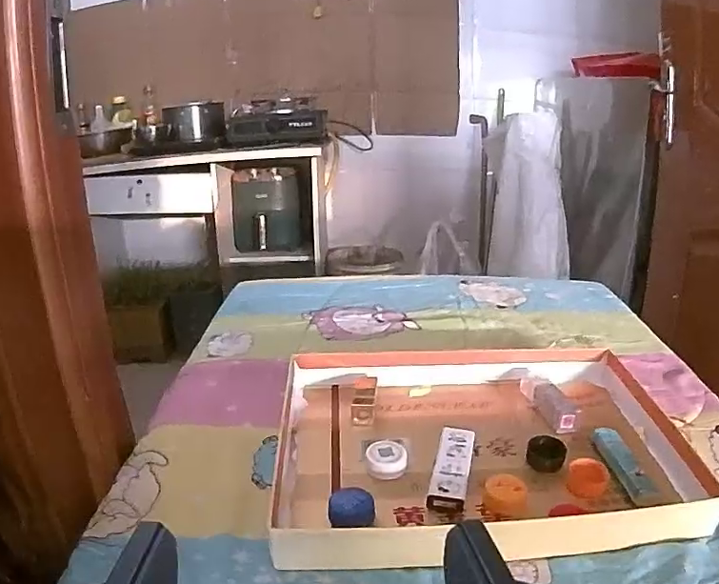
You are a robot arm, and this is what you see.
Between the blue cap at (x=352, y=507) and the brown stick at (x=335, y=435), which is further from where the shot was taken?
brown stick
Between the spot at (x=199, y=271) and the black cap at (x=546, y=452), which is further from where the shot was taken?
spot at (x=199, y=271)
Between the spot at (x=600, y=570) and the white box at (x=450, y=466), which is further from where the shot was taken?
white box at (x=450, y=466)
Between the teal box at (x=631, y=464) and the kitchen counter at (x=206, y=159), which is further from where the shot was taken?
kitchen counter
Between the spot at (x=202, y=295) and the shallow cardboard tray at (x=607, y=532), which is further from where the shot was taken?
spot at (x=202, y=295)
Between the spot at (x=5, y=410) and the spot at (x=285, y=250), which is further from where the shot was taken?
spot at (x=285, y=250)
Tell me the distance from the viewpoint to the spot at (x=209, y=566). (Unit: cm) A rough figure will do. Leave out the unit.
31
